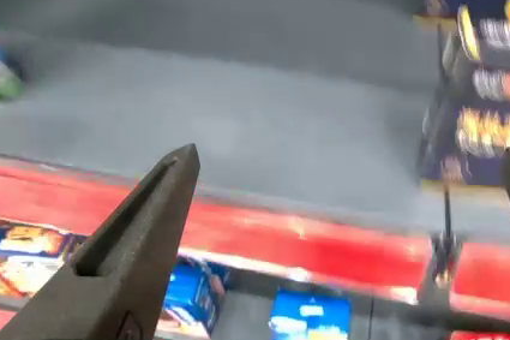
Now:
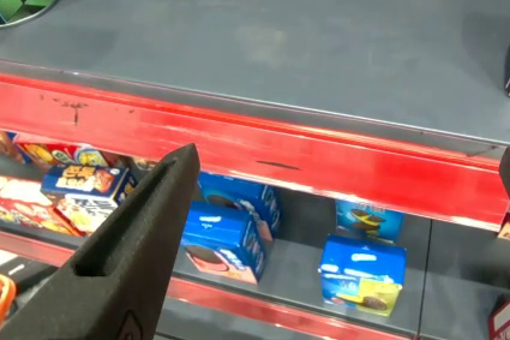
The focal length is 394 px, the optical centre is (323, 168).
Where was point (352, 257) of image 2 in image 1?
[300, 311]
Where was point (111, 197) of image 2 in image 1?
[59, 258]
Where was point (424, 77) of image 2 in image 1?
[352, 167]
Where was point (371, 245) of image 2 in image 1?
[318, 297]
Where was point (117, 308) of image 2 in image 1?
on the gripper
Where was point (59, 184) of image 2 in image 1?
[2, 246]
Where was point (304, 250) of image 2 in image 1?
[255, 302]
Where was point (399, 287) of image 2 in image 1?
[344, 337]
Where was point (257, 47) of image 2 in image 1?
[211, 138]
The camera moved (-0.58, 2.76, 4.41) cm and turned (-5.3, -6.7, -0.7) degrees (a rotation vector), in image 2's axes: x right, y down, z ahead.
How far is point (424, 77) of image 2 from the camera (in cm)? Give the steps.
Same point in image 1: (352, 167)
Lens distortion: small
With the camera's turn undone = (352, 167) rotated by (5.3, 6.7, 0.7) degrees = (399, 131)
Shift in y = 131 - 77 = 54 px
Pixels from centre = 131 - 168 = -37 px
Depth = (focal length * move down - pixels from centre * move ahead) / shift = (394 * 2.76 - (-37) * 4.41) / 54 = (1087.44 - (-163.17)) / 54 = 1250.61 / 54 = 23.2 cm
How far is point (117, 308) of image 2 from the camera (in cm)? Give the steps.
Same point in image 1: it moves with the camera, so can't triangulate
Depth by eye ~ 7.1 cm
